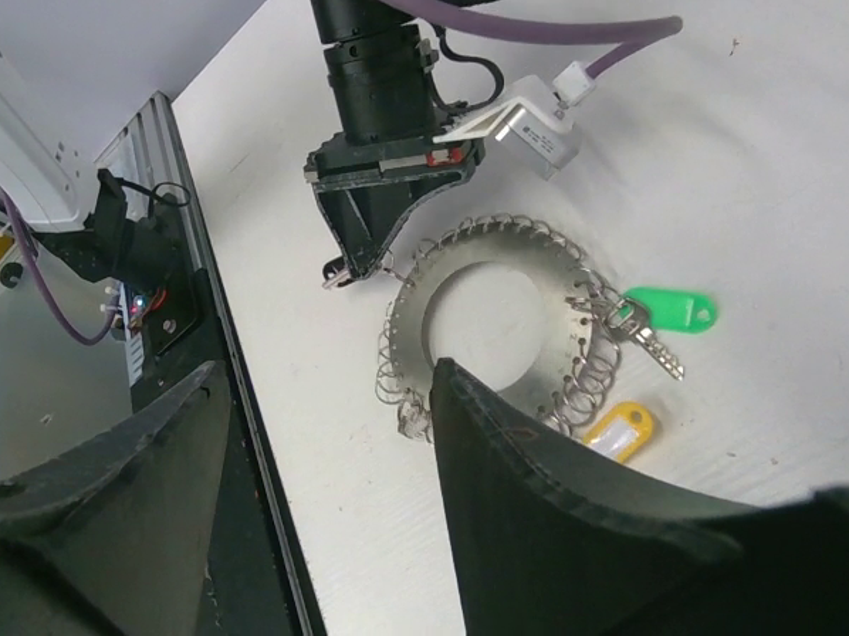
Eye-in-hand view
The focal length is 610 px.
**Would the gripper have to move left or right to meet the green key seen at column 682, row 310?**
I'm going with right.

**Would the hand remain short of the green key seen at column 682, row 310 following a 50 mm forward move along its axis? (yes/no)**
yes

